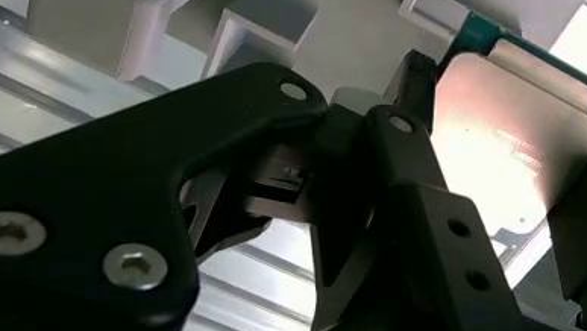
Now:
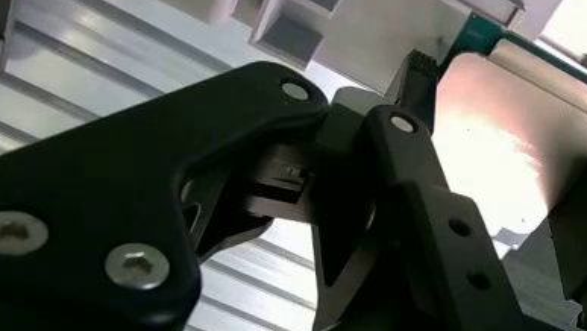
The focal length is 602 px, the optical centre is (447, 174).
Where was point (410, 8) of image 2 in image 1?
[390, 36]
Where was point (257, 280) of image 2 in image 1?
[227, 327]
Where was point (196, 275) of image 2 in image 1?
on the gripper
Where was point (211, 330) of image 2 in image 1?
out of view
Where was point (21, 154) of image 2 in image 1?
on the gripper
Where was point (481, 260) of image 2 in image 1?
on the gripper
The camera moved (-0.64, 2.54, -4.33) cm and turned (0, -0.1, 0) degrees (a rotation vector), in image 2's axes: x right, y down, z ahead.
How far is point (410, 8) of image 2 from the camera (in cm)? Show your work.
Match in image 1: (390, 36)
Lens distortion: small
Without the rotation = (390, 36) rotated by (0, 0.1, 0) degrees = (391, 36)
Shift in y = 36 − 8 = 28 px
Pixels from centre = 36 − 174 = -138 px
Depth = (focal length × move down − pixels from centre × move ahead) / shift = (602 × 2.54 − (-138) × (-4.33)) / 28 = (1529.08 − 597.54) / 28 = 931.54 / 28 = 33.3 cm
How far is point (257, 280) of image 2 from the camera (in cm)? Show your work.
Match in image 1: (227, 327)
Lens distortion: small
Without the rotation = (227, 327) rotated by (0, 0.1, 0) degrees = (228, 327)
Shift in y = 327 − 280 = 47 px
Pixels from centre = 327 − 174 = 153 px
Depth = (focal length × move down − pixels from centre × move ahead) / shift = (602 × 2.54 − 153 × (-4.33)) / 47 = (1529.08 − (-662.49)) / 47 = 2191.57 / 47 = 46.6 cm
